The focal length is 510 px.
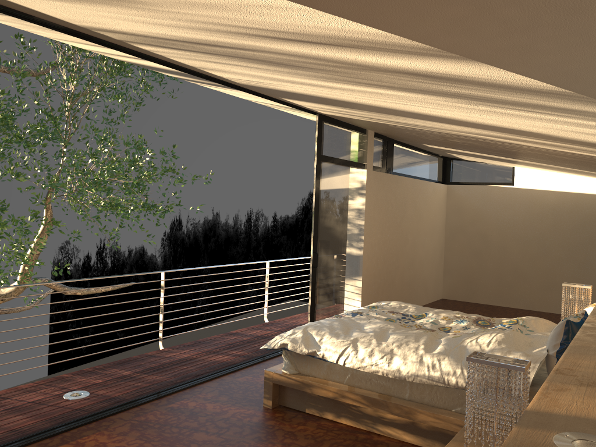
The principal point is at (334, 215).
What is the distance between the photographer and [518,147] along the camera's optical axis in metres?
5.32

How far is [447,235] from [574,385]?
752cm

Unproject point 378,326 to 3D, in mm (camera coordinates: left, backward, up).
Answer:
(-325, -3808, -817)

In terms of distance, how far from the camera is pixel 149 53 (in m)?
3.52

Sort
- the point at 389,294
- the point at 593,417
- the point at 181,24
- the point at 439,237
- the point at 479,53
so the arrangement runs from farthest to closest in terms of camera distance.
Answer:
1. the point at 439,237
2. the point at 389,294
3. the point at 181,24
4. the point at 479,53
5. the point at 593,417

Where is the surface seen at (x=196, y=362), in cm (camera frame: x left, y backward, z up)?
(126, -471, -134)

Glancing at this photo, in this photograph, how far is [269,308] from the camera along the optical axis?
4143 centimetres

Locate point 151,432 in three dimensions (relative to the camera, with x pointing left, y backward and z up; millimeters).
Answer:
(1153, -3248, -1370)

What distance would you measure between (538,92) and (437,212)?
608cm

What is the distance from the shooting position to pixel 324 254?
5702mm

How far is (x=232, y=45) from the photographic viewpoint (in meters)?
2.77

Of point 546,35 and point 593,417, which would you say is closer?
point 593,417

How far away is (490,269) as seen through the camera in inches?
335

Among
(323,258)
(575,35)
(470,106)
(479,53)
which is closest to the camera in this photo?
(575,35)

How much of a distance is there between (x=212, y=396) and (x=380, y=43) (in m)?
2.95

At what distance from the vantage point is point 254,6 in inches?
77.2

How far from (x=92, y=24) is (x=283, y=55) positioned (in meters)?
1.09

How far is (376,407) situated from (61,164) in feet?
23.3

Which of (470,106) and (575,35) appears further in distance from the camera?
(470,106)

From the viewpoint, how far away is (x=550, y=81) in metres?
2.32

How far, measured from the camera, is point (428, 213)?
8216 millimetres

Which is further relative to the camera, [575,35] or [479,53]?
[479,53]

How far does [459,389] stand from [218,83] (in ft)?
9.91
